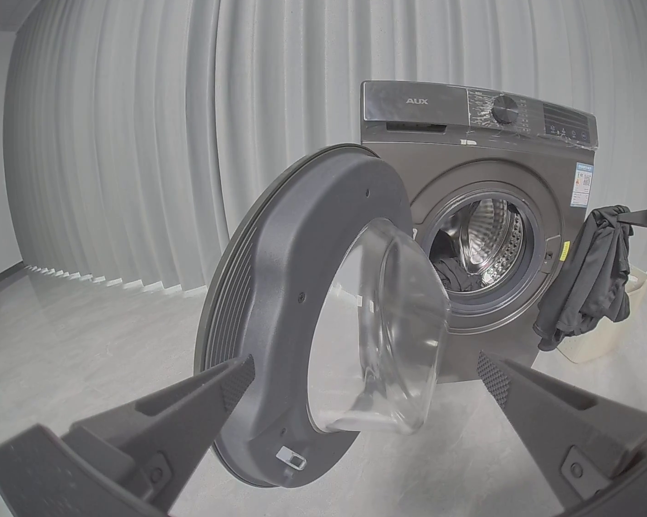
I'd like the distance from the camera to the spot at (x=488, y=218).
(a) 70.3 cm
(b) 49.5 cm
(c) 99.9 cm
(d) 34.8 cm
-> (a) 70.3 cm
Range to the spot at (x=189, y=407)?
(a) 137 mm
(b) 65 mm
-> (b) 65 mm
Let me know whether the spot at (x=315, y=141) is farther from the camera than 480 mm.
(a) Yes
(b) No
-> (a) Yes
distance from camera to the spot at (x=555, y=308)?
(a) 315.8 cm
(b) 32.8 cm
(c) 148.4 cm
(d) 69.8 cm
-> (b) 32.8 cm
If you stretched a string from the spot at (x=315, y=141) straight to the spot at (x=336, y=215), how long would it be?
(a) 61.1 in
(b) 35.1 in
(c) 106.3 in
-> (b) 35.1 in
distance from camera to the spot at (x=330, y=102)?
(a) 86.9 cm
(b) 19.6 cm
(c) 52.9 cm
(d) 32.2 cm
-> (a) 86.9 cm
